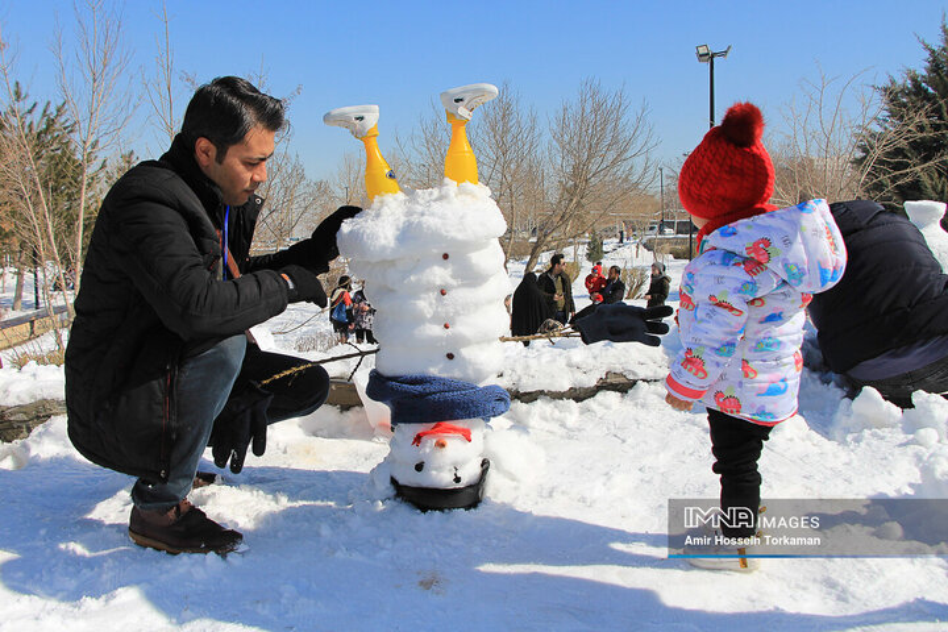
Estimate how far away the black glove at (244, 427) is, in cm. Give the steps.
Edges: (260, 385), (231, 472)
Real size ≈ 33.8 cm
Size in the image = √((260 - 231)² + (472 - 385)²) = 92 px
Focal length ≈ 620 px
Distance from the camera = focal length · real size / size in the image = 620 · 33.8 / 92 = 227.8 cm
